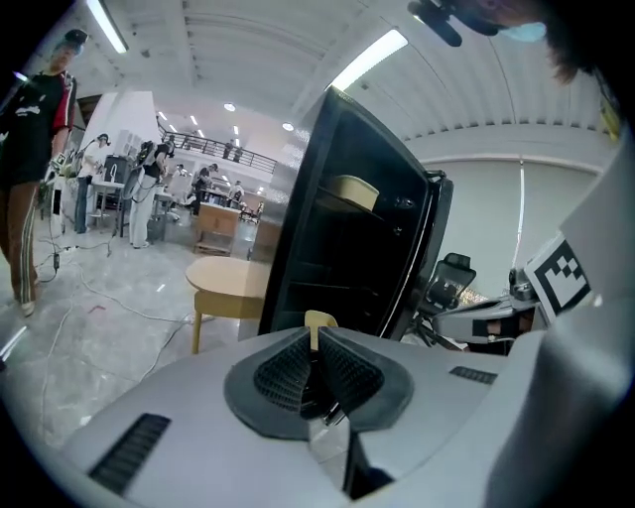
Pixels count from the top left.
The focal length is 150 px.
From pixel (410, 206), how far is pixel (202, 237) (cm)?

Estimated: 255.7 centimetres.

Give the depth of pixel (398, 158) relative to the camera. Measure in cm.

It's about 26.6 centimetres away.

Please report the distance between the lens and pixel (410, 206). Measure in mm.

I'd say 352 millimetres.

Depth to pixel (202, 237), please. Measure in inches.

It's roughly 77.1 inches from the lens.

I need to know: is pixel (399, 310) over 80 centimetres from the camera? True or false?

False.

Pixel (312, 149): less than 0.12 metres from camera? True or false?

False.

